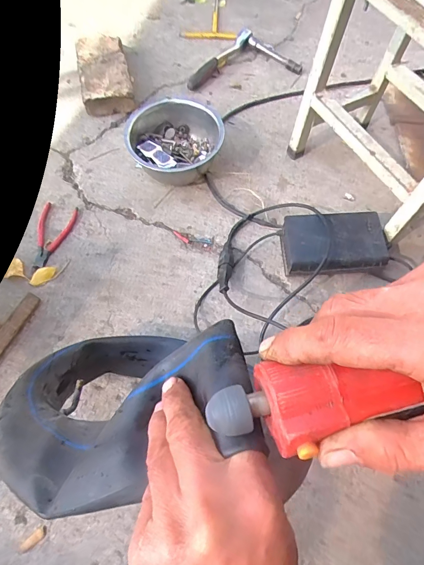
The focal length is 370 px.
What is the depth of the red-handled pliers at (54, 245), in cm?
66.6
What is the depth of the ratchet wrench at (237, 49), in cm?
86.4
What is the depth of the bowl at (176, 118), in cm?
70.4
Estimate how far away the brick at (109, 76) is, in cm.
81.7
